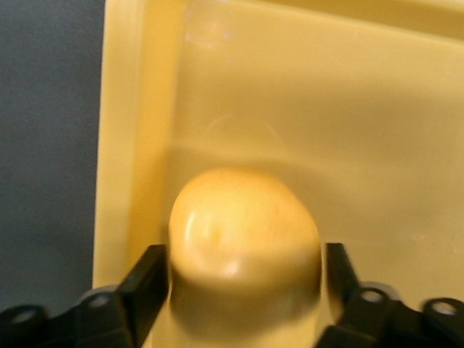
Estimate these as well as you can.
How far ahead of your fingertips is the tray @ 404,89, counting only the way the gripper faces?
2.6 centimeters along the approach axis.

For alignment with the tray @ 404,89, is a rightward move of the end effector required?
Yes.

